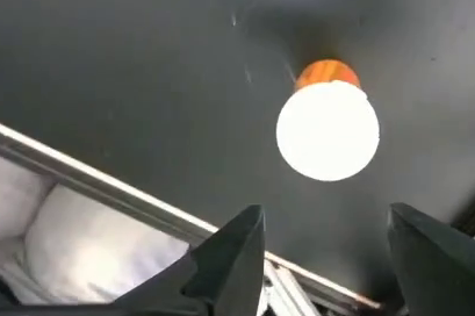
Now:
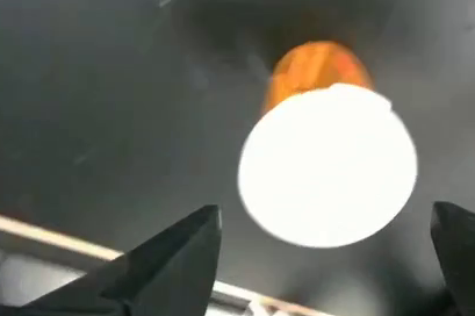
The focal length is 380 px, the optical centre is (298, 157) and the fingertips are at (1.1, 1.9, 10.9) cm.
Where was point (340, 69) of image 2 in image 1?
[343, 76]
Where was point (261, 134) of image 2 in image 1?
[290, 110]
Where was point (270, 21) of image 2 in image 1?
[302, 39]
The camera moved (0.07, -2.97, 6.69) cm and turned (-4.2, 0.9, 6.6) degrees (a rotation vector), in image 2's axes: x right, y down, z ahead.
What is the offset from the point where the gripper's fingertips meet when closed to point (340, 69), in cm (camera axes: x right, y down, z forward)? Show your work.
Same point in image 1: (343, 76)
Lens distortion: small
With the camera's turn undone = (343, 76) rotated by (4.2, -0.9, -6.6) degrees = (326, 42)
Parallax in y = 42 − 69 = -27 px
Pixels from centre = 42 − 157 = -115 px
Depth = (focal length × move down − pixels from centre × move ahead) ÷ parallax = (380 × (-2.97) − (-115) × 6.69) ÷ (-27) = (-1128.6 − (-769.35)) ÷ (-27) = -359.25 ÷ (-27) = 13.3 cm
Right of the camera = (x − centre x) × depth ÷ focal length = (340 − 298) × 13.3 ÷ 380 = 1.5 cm
Down from the camera = (y − centre y) × depth ÷ focal length = (69 − 157) × 13.3 ÷ 380 = -3.1 cm
From the fingertips = (right, down, depth) − fingertips = (1.5, -3.1, 13.3) − (1.1, 1.9, 10.9) = (0.4, -5.0, 2.4) cm
If I closed now, would that point be between the fingertips? no
